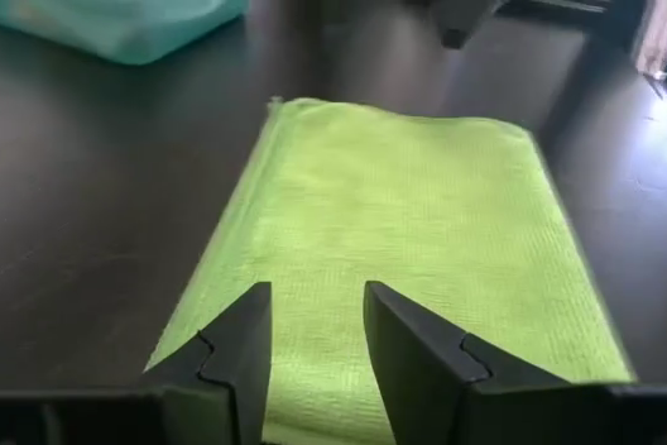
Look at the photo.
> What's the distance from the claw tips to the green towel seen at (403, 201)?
approximately 5.0 inches
